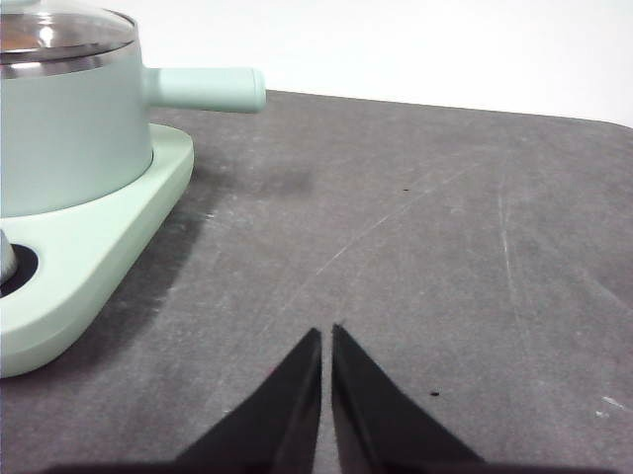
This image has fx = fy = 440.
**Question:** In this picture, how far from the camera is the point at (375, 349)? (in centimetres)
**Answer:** About 27.1 centimetres from the camera.

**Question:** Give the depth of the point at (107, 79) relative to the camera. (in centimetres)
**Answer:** Roughly 26.2 centimetres from the viewpoint.

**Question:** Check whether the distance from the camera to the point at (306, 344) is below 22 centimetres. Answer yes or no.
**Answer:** yes

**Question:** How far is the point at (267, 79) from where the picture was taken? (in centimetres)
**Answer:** Close to 68.4 centimetres.

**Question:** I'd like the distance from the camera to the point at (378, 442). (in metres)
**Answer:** It's roughly 0.071 metres from the lens.

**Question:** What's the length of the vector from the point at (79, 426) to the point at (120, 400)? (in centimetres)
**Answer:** My estimate is 2.1 centimetres.

